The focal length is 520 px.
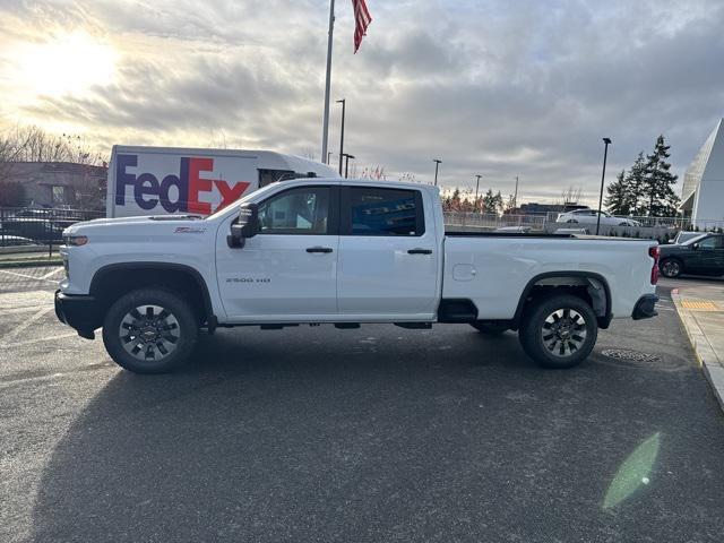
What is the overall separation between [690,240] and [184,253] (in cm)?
1734

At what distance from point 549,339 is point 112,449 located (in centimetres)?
447

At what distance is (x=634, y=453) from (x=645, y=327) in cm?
548

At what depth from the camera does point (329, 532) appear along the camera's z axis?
2.77 metres

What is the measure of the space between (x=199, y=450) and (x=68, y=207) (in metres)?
41.0

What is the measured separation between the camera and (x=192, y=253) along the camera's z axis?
5.09m

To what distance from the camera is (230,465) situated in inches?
136

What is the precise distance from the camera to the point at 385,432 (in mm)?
4039

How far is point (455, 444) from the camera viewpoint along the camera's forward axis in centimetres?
387

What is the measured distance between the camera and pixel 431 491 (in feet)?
10.5

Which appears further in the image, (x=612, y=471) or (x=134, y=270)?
(x=134, y=270)

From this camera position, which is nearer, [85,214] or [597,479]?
[597,479]

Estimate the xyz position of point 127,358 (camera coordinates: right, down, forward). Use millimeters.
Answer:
(-2341, 863, 5145)

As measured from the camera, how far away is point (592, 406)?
4.76m

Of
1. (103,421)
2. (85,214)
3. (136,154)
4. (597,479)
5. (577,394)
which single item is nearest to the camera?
(597,479)

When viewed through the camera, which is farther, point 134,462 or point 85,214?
point 85,214

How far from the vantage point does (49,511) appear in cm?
287

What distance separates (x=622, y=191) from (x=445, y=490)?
7002 centimetres

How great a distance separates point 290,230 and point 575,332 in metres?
3.39

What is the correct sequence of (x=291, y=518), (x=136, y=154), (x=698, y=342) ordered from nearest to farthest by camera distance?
(x=291, y=518), (x=698, y=342), (x=136, y=154)

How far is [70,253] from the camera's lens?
5.04 m

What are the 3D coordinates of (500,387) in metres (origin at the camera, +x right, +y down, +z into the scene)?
(1.40, 1.17, 5.23)

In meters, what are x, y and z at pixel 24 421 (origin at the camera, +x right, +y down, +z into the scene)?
(-2.65, 1.18, 4.05)
